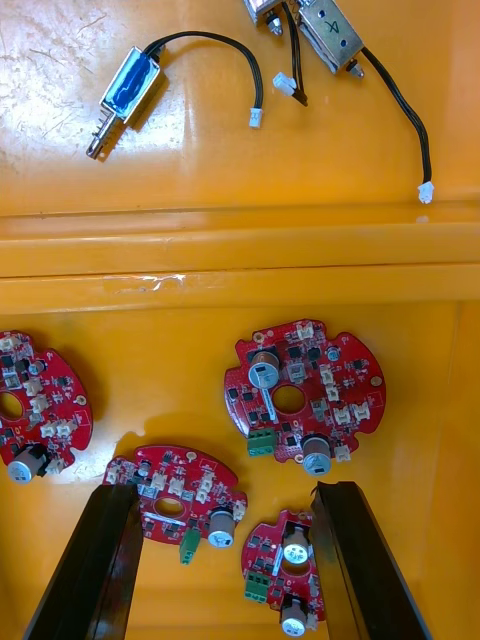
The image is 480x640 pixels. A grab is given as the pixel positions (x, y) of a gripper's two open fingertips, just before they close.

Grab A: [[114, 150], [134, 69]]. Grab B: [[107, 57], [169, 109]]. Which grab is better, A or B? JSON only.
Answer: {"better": "B", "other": "too_narrow"}

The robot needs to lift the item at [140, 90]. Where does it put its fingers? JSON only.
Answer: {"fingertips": [[96, 72], [162, 124]]}

